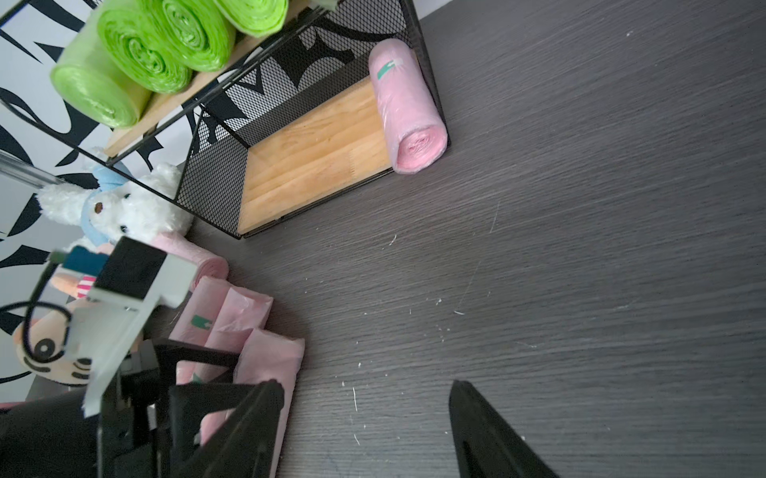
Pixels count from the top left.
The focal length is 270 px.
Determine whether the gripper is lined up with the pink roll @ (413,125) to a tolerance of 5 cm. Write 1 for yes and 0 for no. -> 0
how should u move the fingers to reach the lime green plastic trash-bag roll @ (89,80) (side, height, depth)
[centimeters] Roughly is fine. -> left by 20 / up by 10 / forward by 15
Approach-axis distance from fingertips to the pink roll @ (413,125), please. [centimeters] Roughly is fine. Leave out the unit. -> 18
